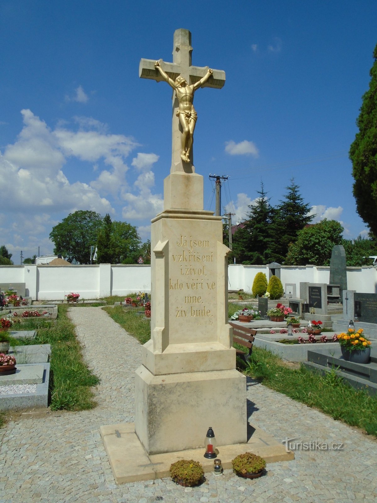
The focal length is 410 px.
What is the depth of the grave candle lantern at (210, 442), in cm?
386.1
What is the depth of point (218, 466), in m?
3.688
